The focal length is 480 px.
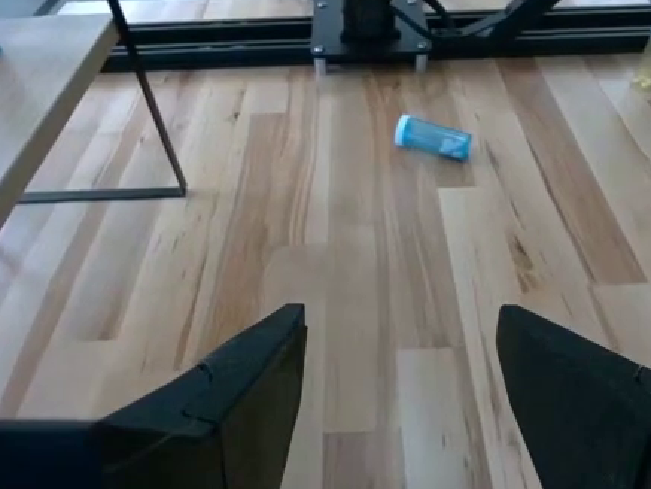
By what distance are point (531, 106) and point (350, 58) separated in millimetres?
189

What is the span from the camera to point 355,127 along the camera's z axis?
1.469 ft

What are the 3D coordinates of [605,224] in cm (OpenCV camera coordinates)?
(21.1, -1.5, 34.6)

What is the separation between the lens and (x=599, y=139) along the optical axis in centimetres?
40.9

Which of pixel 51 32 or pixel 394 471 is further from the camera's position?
pixel 51 32

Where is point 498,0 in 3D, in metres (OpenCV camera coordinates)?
(0.200, -0.282, 0.539)

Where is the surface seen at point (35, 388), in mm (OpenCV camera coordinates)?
(-173, 86, 303)

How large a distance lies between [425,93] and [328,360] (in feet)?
0.992

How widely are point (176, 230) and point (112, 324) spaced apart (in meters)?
0.085

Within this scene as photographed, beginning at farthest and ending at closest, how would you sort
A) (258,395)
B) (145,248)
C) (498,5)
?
(498,5), (145,248), (258,395)

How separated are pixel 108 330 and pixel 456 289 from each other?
0.757 feet

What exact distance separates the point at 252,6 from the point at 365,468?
21.72 inches

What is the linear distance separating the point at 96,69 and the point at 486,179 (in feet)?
0.935

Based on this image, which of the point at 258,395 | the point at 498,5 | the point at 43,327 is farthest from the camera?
the point at 498,5

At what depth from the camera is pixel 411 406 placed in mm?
273

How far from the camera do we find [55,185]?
1.396 ft

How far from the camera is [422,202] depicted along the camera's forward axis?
377 mm

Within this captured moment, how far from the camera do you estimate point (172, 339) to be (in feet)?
1.038

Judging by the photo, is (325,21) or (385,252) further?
(325,21)

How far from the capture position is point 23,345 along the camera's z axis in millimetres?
324

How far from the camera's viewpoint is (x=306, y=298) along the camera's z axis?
327 millimetres

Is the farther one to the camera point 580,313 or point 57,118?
point 580,313

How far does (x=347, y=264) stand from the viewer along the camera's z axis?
1.127 feet
